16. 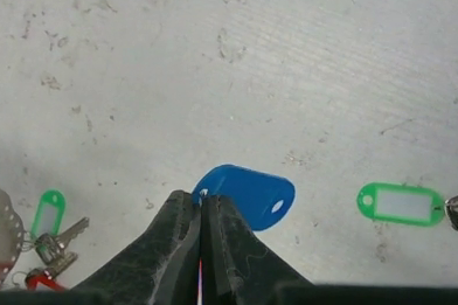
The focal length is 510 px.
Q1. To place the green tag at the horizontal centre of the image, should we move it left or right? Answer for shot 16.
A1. left

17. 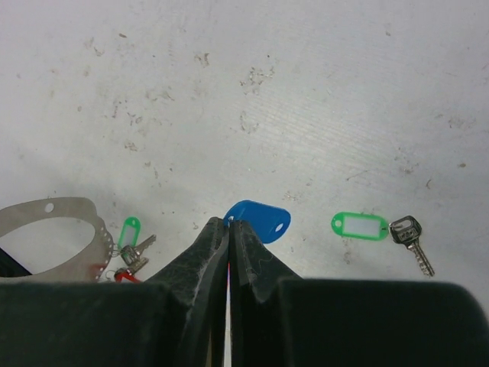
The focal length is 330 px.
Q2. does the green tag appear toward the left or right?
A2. right

